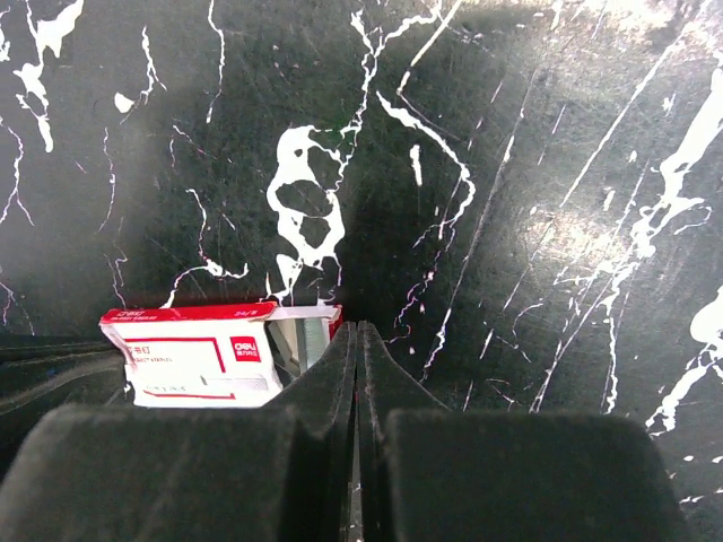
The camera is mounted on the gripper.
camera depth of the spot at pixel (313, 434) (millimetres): 41
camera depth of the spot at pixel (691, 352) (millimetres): 131
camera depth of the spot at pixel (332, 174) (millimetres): 130
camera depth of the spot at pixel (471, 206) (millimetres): 126
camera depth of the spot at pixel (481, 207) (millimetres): 125
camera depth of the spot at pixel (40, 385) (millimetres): 124
